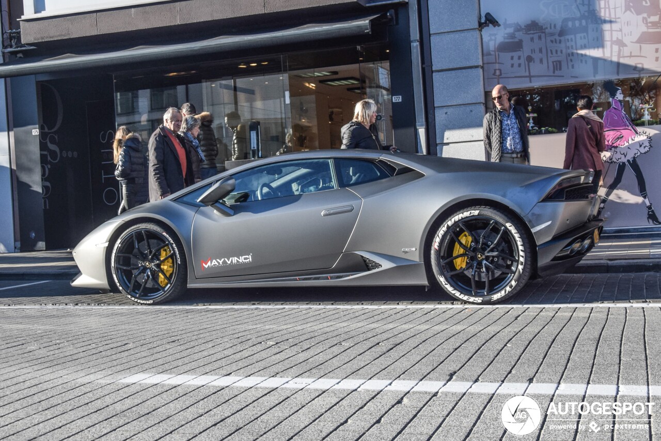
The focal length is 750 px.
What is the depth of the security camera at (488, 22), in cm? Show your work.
Endpoints: (478, 24), (501, 24)
Physical size ~ 35.4 cm
Size in the image = 501 - 478 = 23 px
Distance = focal length * physical size / size in the image = 750 * 35.4 / 23 = 1154.3 cm
